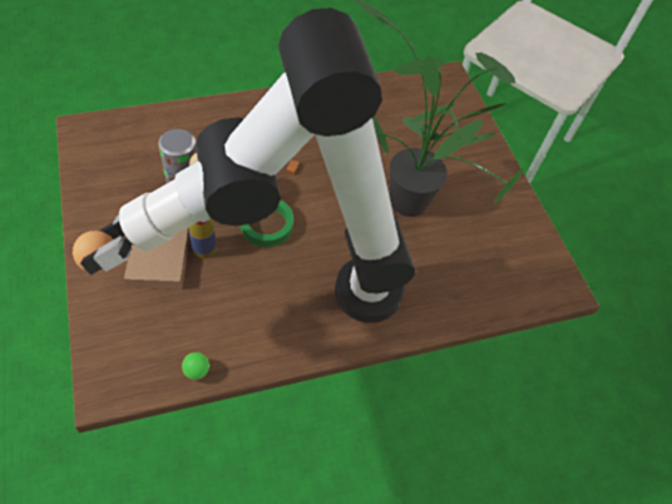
Estimate depth: the can near (176, 152). Reply in plain English.

The camera sees the can near (176, 152) at a depth of 114.0 cm.

quick q: the spot at pixel (419, 361) farther from cam than the bottle near (203, 238)? Write 1 for yes and 0 for no.

1

please estimate depth for the spot at pixel (579, 365)
Reply in plain English.

The spot at pixel (579, 365) appears at a camera distance of 211.2 cm.

Can you estimate how far the spot at pixel (168, 212) is from the bottle near (203, 238)? Reply in plain English.

The 3D distance between the bottle near (203, 238) and the spot at pixel (168, 212) comes to 32.2 cm.

What depth does the camera see the ball near (196, 365) at? Reply in plain English.

From the lens, the ball near (196, 365) is about 101.3 cm away.

How far away from the viewer does the spot at pixel (181, 151) sit? Reply in plain English.

The spot at pixel (181, 151) appears at a camera distance of 114.3 cm.

Give the range difference of the spot at pixel (163, 283) relative to the spot at pixel (168, 212). Reply in plain English.

Relative to the spot at pixel (168, 212), the spot at pixel (163, 283) is further back by 31.8 cm.

what is distance of the spot at pixel (181, 237) to the camera
Reply in plain English.

The camera's distance to the spot at pixel (181, 237) comes out to 115.0 cm.

